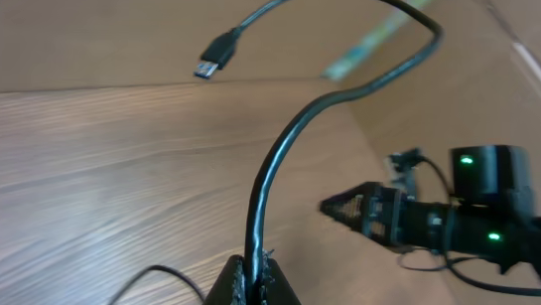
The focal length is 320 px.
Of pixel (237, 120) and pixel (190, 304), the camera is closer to pixel (190, 304).
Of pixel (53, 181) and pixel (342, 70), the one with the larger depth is pixel (342, 70).
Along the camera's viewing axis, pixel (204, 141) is 69.0 cm out.
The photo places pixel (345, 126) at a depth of 100.5 cm.
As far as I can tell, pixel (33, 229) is 45.2 cm from the camera.
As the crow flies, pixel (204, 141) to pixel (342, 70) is 58.5 cm.
